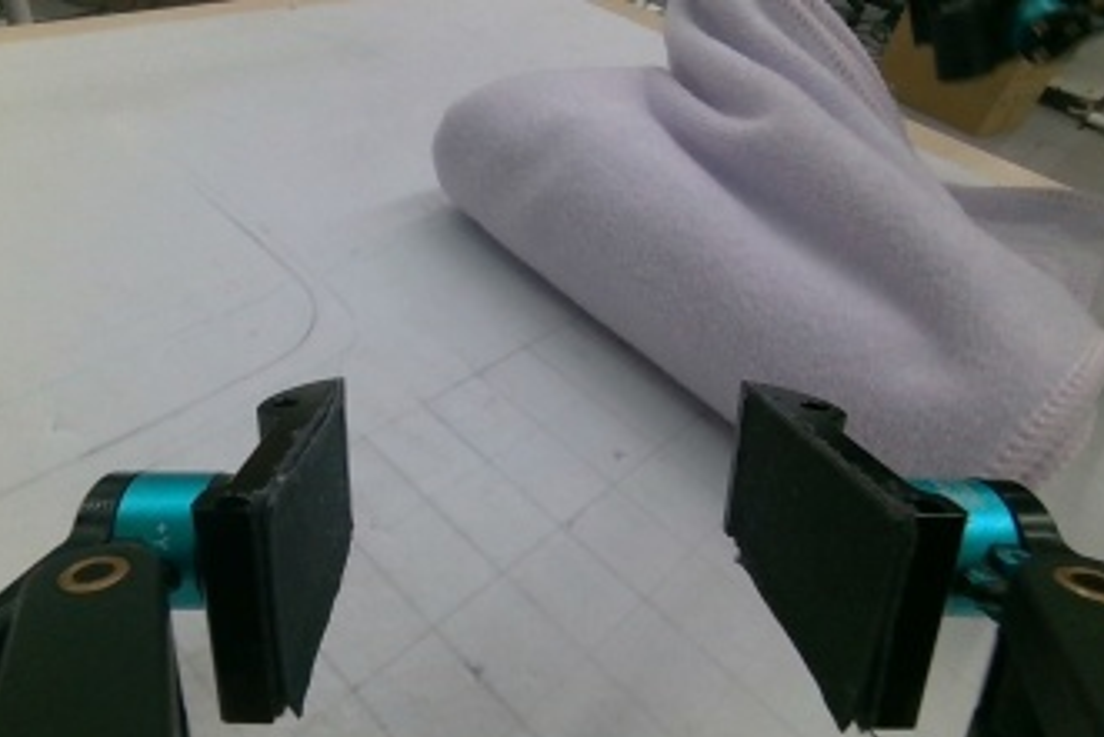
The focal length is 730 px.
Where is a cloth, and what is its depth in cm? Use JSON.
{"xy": [712, 191], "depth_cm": 19.6}
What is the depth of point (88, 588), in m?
0.06
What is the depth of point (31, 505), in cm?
15.0
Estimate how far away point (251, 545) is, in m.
0.07
